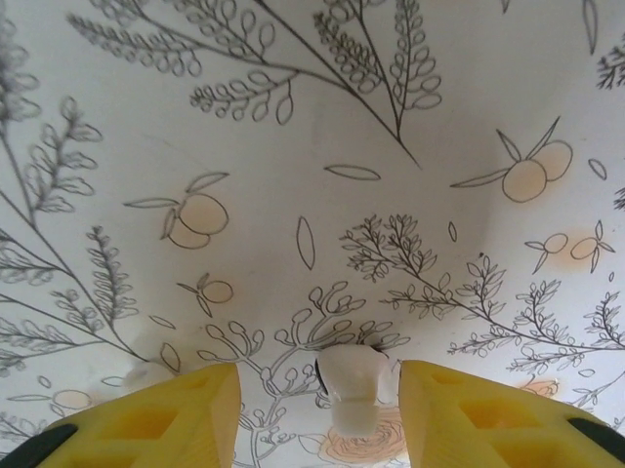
Where along the depth axis is the spot at pixel column 282, row 336, counting from the camera? No need to be exact.
10 centimetres
Give an estimate of the distance between the spot at pixel column 282, row 336 and the spot at pixel column 223, row 90. No need to be exact.
6 centimetres
Say how far the spot at pixel column 340, row 244 is from the spot at pixel column 174, row 403. No need to be exact.
4 centimetres
How far is the spot at pixel column 97, row 181 from where the picture was taken? No need to be exact.
7 centimetres
Pick the farther one: the spot at pixel column 314, row 401 or the spot at pixel column 174, row 403.
the spot at pixel column 314, row 401
Estimate depth: the spot at pixel column 223, row 90. No need to be exact.
6 centimetres
distance from the spot at pixel column 97, row 181 to the spot at pixel column 314, row 401? No need to be exact.
9 centimetres
